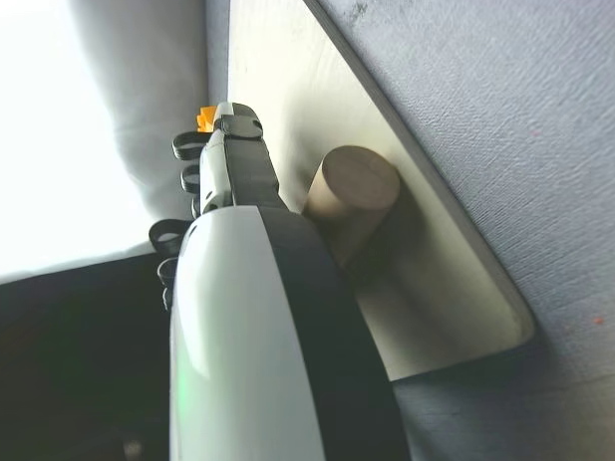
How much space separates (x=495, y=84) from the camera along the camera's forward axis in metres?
0.076

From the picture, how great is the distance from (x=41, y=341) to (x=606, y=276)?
0.677 meters

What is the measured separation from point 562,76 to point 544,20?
0.040 feet

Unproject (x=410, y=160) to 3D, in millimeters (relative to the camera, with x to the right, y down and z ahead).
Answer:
(32, -22, 99)

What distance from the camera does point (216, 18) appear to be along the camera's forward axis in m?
0.256

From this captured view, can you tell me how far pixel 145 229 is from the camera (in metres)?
0.483

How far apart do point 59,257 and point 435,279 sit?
557 millimetres

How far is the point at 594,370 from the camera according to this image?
67 millimetres

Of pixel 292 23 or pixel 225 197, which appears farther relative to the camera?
pixel 292 23

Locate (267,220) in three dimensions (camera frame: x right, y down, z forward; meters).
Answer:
(-0.009, -0.002, 0.076)

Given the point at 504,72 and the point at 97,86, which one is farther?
the point at 97,86

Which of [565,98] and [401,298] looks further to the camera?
[401,298]

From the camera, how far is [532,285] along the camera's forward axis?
0.253ft

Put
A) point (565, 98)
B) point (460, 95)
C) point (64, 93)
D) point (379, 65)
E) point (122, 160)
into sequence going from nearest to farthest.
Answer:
1. point (565, 98)
2. point (460, 95)
3. point (379, 65)
4. point (64, 93)
5. point (122, 160)

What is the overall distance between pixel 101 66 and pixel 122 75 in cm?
1.7

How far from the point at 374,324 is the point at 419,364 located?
0.028 meters

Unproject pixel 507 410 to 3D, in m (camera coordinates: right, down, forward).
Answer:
(0.064, 0.057, 0.091)

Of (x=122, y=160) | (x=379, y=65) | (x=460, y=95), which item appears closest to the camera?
(x=460, y=95)

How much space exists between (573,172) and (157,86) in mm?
352

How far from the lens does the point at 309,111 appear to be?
0.149 metres

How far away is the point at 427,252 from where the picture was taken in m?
0.102

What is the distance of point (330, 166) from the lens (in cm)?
9.7

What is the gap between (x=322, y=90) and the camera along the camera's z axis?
0.441 feet
